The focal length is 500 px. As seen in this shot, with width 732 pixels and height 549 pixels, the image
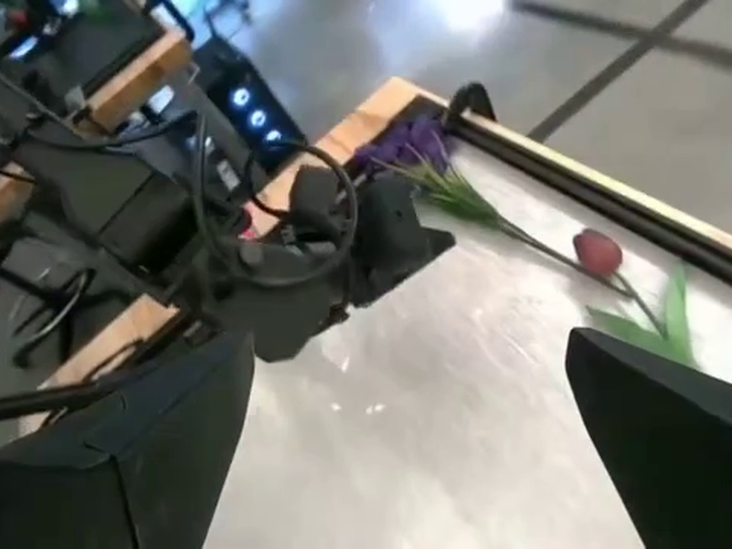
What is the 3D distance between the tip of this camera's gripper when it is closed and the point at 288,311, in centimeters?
17.9

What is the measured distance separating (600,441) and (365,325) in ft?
1.48

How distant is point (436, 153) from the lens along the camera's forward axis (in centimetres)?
60.2

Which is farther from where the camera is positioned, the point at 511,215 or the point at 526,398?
the point at 511,215

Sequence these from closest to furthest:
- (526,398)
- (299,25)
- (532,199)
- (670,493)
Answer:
(670,493) → (526,398) → (532,199) → (299,25)

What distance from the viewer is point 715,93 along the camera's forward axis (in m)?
1.50

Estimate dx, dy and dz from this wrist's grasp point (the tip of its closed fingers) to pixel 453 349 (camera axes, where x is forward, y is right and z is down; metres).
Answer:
(0.369, 0.072, 0.055)

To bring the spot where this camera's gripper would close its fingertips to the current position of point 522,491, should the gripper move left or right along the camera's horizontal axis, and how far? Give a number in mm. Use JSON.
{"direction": "right", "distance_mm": 109}

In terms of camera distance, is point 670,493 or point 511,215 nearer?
point 670,493

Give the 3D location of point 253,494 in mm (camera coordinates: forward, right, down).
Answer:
(492, -110, 217)

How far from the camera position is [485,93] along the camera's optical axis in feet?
2.11

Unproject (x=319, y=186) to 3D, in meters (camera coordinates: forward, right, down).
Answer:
(0.393, -0.036, -0.069)

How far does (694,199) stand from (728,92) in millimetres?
423

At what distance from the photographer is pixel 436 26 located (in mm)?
2433

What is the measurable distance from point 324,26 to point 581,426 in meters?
3.11

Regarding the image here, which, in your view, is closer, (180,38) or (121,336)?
(121,336)

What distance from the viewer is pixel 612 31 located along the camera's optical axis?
1.86 metres

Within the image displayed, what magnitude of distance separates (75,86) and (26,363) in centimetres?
138.1

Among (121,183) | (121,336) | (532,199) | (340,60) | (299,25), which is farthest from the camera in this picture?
(299,25)

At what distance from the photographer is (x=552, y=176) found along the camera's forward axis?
0.53m

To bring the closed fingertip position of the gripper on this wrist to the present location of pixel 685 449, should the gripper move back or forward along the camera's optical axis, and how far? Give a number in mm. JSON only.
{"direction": "back", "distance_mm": 36}

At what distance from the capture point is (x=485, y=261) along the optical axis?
517 mm

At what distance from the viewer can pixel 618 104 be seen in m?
1.66

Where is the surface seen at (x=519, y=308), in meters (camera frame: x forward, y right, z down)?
(0.470, 0.146, 0.033)

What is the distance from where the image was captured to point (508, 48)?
209.4 cm

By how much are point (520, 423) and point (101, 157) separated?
372mm

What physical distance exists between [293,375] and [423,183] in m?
0.27
